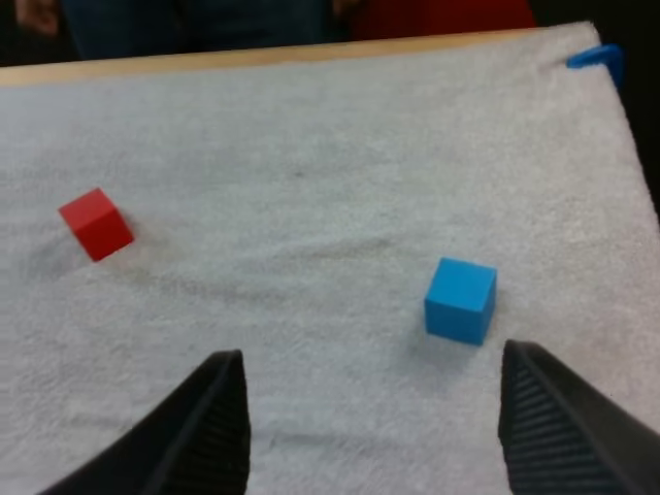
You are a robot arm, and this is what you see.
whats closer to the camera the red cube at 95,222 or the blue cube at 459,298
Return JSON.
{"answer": "blue cube"}
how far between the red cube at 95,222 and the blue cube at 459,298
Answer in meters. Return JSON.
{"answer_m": 0.310}
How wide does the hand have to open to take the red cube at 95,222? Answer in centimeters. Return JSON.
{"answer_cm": 4.0}
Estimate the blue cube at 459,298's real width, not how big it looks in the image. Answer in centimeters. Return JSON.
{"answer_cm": 5.0}
